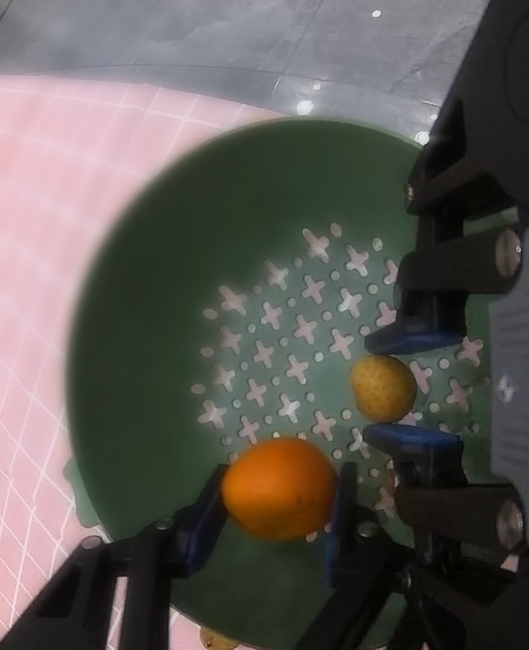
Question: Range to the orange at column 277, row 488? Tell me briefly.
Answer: Somewhere near 5.6 in.

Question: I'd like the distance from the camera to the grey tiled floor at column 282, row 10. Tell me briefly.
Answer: Roughly 30.0 in from the viewpoint.

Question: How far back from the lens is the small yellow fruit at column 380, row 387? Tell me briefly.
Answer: Estimated at 5.2 in.

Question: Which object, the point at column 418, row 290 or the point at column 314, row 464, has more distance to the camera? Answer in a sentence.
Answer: The point at column 314, row 464 is deeper.

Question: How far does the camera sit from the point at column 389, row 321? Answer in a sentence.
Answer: The camera is 8.5 in from the point at column 389, row 321.

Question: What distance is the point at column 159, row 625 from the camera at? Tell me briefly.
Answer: 4.1 in from the camera.

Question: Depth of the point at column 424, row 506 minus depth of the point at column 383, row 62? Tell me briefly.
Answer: About -22.9 in.

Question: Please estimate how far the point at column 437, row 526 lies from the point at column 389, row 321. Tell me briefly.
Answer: approx 5.9 in

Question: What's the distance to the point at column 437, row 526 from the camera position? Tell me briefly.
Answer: About 2.9 in from the camera.

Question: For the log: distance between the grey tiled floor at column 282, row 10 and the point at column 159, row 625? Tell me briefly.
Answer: Straight line: 38.0 in.

